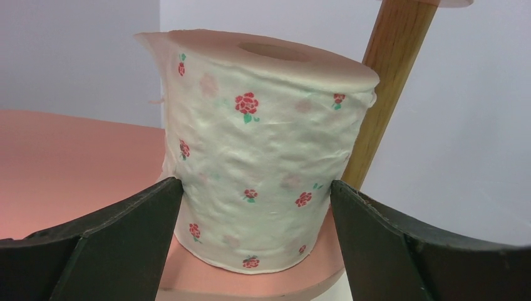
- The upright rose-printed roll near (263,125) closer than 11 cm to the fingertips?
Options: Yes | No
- Yes
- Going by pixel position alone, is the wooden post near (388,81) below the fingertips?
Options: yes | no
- no
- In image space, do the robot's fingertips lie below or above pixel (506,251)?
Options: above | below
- above
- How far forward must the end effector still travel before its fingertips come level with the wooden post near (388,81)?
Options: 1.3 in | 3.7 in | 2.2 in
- 2.2 in
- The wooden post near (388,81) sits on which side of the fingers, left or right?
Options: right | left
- right
